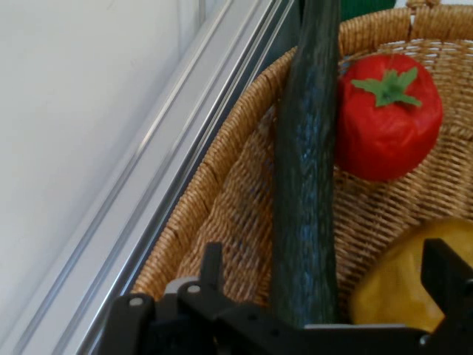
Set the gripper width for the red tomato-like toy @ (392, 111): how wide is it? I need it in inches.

2.3 in

